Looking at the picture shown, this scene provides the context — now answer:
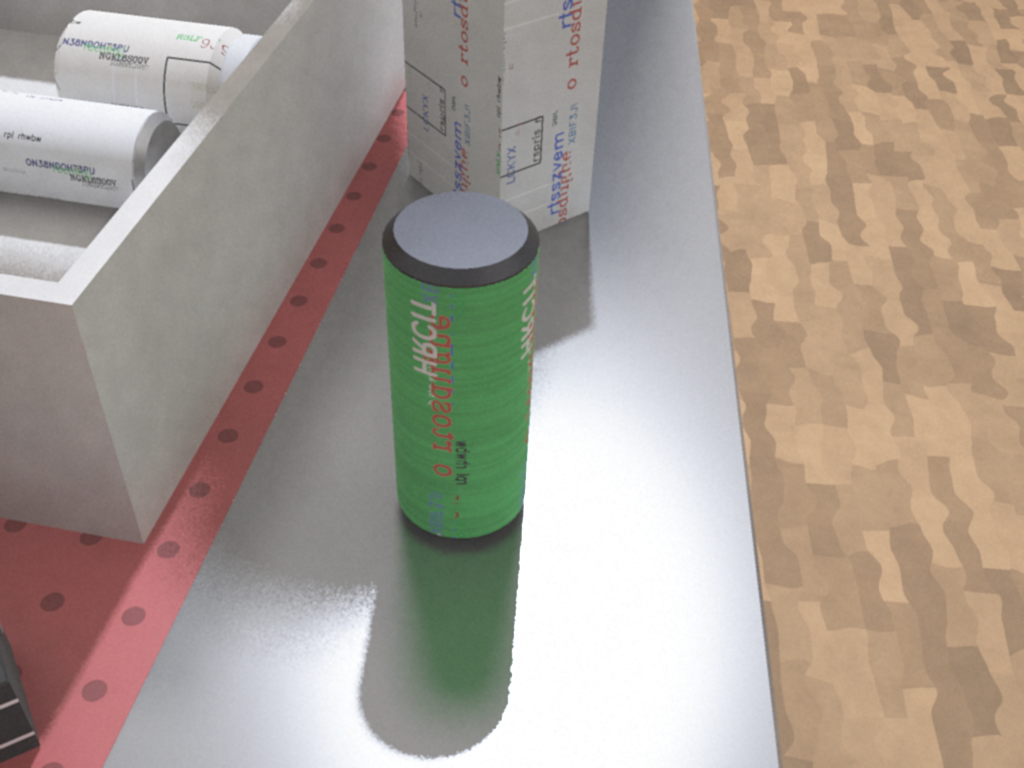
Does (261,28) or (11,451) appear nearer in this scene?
(11,451)

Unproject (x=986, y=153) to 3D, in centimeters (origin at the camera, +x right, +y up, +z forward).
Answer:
(95.1, 46.2, 225.1)

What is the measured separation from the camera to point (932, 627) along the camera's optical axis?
139.9 centimetres

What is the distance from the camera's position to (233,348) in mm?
503

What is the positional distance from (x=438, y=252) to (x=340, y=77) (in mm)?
264

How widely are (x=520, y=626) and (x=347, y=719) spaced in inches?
2.84

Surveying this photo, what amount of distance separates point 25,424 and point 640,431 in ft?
0.821

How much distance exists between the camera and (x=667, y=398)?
514mm

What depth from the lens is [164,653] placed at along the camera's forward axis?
40.6 cm

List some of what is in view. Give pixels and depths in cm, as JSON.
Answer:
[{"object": "can", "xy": [461, 359], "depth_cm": 38.0}]

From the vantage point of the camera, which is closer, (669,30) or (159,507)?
(159,507)

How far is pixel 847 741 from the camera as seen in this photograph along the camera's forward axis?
4.198ft

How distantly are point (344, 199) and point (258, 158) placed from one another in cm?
12.9

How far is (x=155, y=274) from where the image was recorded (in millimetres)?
416

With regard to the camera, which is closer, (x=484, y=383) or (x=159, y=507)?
(x=484, y=383)

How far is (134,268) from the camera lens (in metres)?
0.399

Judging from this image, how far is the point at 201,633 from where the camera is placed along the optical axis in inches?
16.26

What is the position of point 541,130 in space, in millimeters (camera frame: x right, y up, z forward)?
(15, 128, 565)
